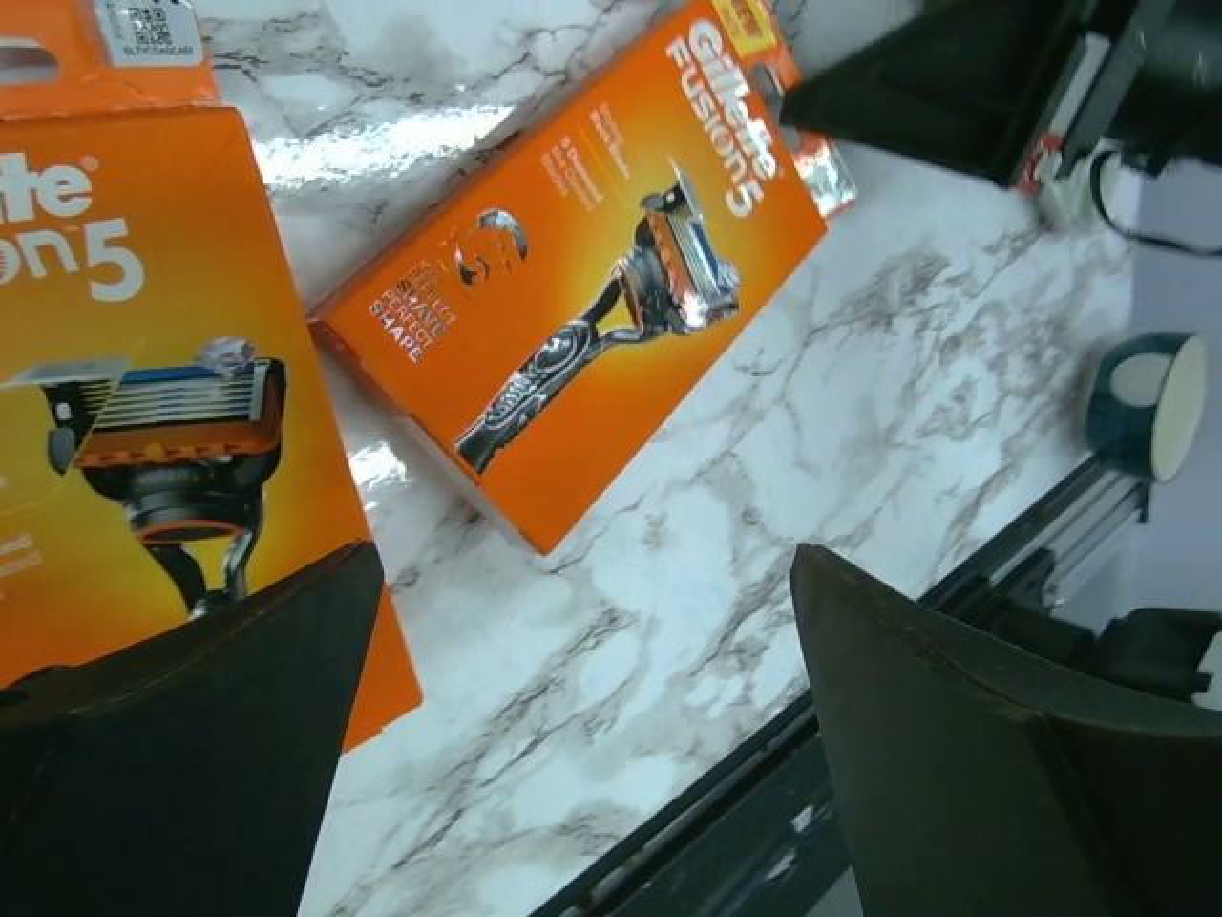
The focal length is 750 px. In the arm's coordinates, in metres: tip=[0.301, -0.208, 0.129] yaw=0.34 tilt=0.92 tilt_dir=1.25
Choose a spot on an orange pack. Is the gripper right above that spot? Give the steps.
Orange pack: pixel (541, 323)
Spot straight below the gripper: (371, 473)
Offset right in the image ≈ 0.045 m
Offset up in the image ≈ 0.047 m
Image right, in the arm's axes = (cos(yaw), sin(yaw)) = (cos(0.34), sin(0.34)) = (0.943, 0.333)
Image up, in the arm's axes = (-sin(yaw), cos(yaw)) = (-0.333, 0.943)
Move = offset right · image right + offset up · image up = 0.045 · (0.943, 0.333) + 0.047 · (-0.333, 0.943) = (0.027, 0.059) m
New position = tip + move = (0.301, -0.208) + (0.027, 0.059) = (0.328, -0.149) m
Length of the move = √(0.027² + 0.059²) = 0.065 m
Lined up (within 0.02 m)? 0.065 ≥ 0.02, so no
